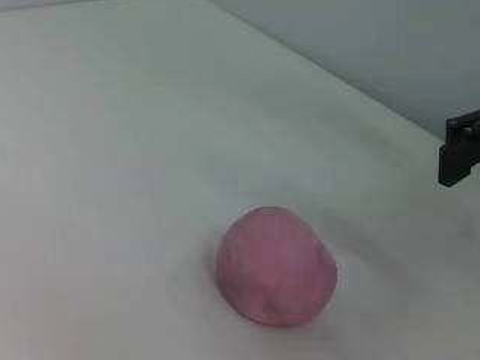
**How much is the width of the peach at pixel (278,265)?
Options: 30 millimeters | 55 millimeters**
55 millimeters

